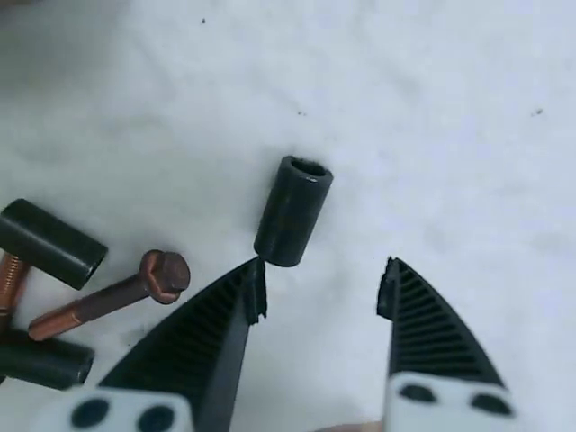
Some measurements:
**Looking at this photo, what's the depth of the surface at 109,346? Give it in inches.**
~7in.

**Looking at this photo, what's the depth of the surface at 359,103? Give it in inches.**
~5in.

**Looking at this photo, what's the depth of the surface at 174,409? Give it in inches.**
~3in.

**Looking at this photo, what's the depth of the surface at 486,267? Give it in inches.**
~6in.

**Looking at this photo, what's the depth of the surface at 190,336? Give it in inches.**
~4in.

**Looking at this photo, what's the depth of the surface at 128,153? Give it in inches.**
~5in.

